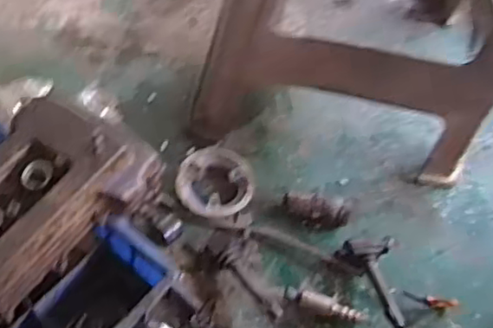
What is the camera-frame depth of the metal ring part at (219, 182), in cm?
98.3
